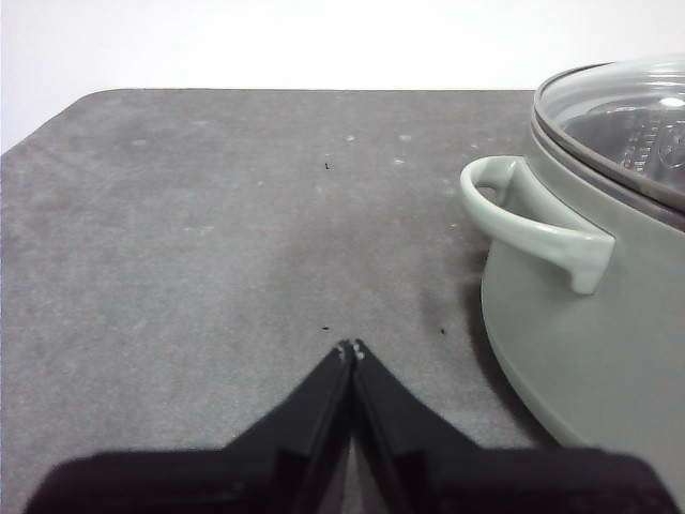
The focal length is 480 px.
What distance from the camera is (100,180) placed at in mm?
469

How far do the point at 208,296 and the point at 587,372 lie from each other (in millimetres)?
235

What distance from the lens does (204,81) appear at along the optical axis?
723 mm

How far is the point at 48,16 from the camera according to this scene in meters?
0.656

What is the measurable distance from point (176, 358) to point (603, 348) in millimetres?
221

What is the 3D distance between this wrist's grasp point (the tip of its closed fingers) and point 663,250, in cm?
10.6

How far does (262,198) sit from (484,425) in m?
0.285

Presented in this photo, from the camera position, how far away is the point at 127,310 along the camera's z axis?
31.7 cm

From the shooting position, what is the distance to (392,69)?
0.729 m

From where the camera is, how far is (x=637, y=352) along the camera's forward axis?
0.561 feet

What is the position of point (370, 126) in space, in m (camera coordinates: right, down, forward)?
(0.025, -0.164, 0.609)

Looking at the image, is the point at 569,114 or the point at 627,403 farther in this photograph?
the point at 569,114

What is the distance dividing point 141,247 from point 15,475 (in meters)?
0.188

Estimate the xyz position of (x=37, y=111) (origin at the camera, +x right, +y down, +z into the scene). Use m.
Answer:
(-0.468, -0.219, 0.730)

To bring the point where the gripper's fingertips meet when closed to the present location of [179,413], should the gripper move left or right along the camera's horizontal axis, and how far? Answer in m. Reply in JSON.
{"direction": "left", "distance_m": 0.088}

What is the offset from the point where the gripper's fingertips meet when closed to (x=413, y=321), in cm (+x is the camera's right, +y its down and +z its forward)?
(4.1, 1.4, 18.0)

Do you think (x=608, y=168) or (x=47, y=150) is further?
(x=47, y=150)

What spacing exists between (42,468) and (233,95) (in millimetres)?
584

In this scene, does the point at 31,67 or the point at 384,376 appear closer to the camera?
the point at 384,376

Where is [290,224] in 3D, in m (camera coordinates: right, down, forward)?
(-0.051, -0.028, 0.409)

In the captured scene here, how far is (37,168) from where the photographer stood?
49.0 cm

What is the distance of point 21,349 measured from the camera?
0.286 metres

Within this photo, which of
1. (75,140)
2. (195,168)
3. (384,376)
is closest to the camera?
(384,376)

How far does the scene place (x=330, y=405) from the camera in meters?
0.093

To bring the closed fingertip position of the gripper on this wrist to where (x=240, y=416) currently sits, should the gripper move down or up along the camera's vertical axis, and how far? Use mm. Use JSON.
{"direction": "down", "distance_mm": 55}

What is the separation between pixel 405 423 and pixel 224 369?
210 mm

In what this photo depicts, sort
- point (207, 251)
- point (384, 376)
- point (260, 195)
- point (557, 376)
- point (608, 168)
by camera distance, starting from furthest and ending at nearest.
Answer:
point (260, 195), point (207, 251), point (557, 376), point (608, 168), point (384, 376)
